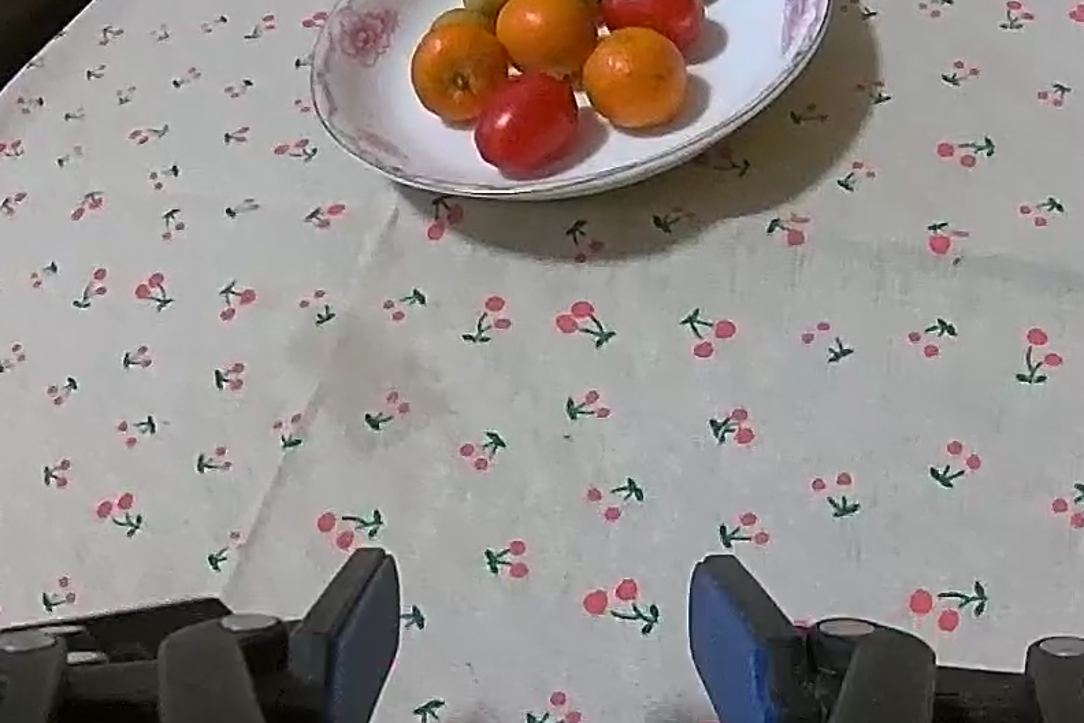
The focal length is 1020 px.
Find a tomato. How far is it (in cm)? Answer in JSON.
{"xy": [527, 126], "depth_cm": 32.2}
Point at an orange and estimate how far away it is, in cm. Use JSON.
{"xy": [634, 77], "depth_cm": 31.9}
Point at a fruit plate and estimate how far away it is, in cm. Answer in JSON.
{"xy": [763, 33], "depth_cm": 34.3}
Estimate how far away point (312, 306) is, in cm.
33.1
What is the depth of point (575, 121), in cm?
32.8
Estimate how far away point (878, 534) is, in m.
0.24
